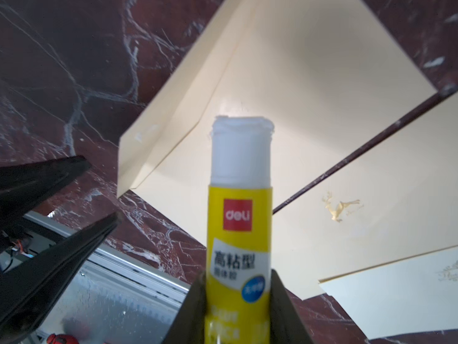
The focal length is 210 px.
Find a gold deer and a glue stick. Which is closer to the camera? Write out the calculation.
Gold deer: at (327, 197), depth ≈ 16.3 cm
Glue stick: at (239, 203), depth ≈ 7.1 cm
Comparison: 7.1 < 16.3
Answer: glue stick
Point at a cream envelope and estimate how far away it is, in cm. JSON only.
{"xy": [443, 187], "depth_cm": 13.8}
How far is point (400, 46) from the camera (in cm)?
10.8
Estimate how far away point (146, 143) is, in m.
0.177
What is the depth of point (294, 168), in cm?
15.7
